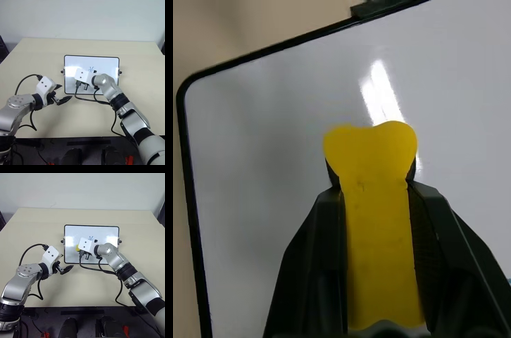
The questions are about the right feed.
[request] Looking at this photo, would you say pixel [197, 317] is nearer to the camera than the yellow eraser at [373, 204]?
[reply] no
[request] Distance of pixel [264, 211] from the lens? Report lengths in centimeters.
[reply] around 12.2 cm
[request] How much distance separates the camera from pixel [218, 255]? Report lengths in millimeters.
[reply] around 121 mm
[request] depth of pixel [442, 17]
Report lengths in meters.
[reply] around 0.133 m
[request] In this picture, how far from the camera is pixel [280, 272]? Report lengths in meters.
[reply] around 0.063 m
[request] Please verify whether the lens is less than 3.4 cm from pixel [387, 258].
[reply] no
